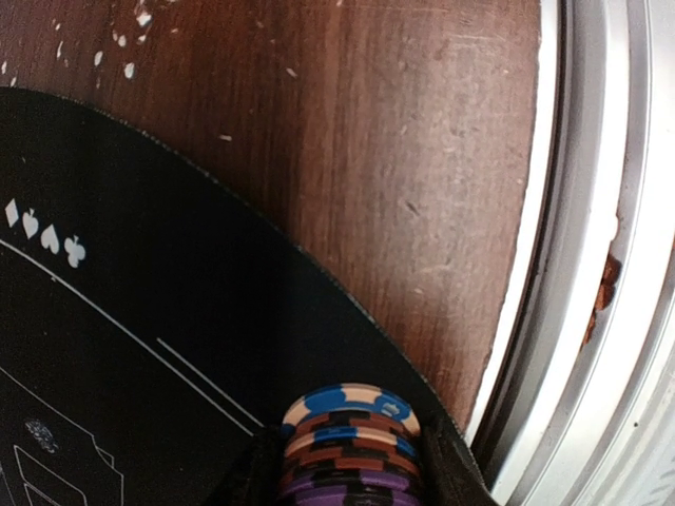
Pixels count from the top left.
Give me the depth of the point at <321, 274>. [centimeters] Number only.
8.1

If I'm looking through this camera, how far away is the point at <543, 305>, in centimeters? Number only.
8.6

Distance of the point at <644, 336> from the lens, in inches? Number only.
3.4

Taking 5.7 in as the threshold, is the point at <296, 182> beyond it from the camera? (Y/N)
N

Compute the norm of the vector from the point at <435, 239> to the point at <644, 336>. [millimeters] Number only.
83

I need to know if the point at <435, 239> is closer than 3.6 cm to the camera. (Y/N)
N

